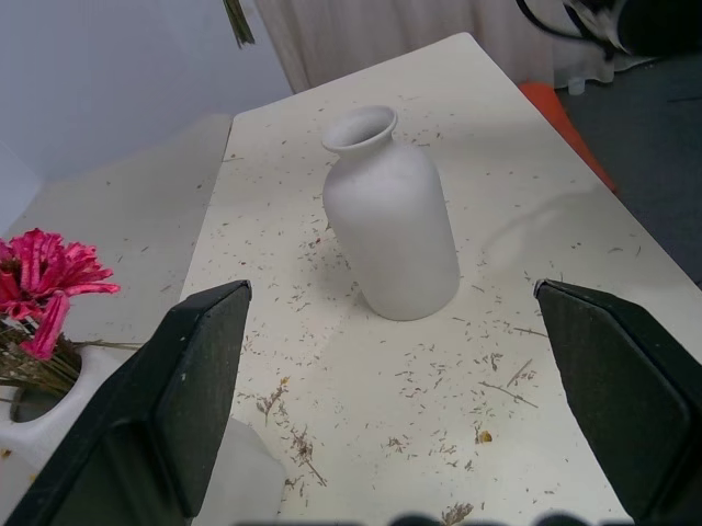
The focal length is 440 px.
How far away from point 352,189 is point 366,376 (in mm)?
127

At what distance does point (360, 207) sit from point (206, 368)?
181mm

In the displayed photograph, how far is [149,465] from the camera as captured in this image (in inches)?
2.45

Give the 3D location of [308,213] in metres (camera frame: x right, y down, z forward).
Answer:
(-0.042, -0.055, 0.451)

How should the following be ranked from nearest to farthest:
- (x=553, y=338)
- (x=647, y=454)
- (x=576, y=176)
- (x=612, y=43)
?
(x=647, y=454), (x=553, y=338), (x=612, y=43), (x=576, y=176)

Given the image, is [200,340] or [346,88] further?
[346,88]

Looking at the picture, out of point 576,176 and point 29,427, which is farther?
point 576,176

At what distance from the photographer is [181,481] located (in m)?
0.066

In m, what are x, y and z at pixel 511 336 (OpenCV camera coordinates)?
(0.103, 0.046, 0.274)

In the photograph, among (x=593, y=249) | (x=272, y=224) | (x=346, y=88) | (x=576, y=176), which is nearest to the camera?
(x=593, y=249)

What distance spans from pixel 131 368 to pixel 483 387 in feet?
0.753

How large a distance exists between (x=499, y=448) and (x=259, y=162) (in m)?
0.469

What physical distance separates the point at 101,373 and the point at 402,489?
162 millimetres

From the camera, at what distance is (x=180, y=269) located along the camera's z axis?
457 mm

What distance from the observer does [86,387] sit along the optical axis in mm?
160

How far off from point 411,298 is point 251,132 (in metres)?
0.485

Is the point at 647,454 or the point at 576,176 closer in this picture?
the point at 647,454

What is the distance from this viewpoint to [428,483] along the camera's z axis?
229mm

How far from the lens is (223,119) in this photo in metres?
0.748

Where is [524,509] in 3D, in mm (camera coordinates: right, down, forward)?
(85, 118, 207)

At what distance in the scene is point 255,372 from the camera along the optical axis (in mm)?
324

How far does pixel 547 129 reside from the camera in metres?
0.419

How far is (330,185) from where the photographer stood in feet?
0.845
